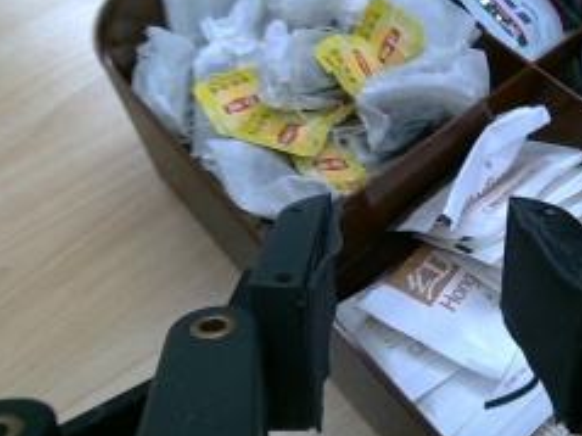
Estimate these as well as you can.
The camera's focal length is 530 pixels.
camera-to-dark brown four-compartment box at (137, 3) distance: 21.8 cm
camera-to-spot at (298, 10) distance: 21.1 cm
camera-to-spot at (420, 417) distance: 12.3 cm
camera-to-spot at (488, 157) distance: 17.9 cm
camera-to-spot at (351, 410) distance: 18.5 cm
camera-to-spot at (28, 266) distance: 22.6 cm
